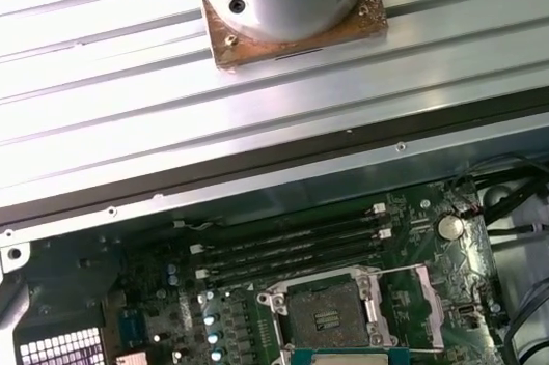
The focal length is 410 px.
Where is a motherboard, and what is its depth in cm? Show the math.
Location: (391, 270)
Edges: (115, 362), (503, 309)
Apparent span = √((503 − 115)² + (362 − 309)²) = 392 px
Actual span ≈ 30.2 cm
Depth = focal length × actual span ÷ apparent span = 410 × 30.2 ÷ 392 = 31.6 cm
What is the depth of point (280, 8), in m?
0.325
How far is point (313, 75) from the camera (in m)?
0.368
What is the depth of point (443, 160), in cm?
25.9
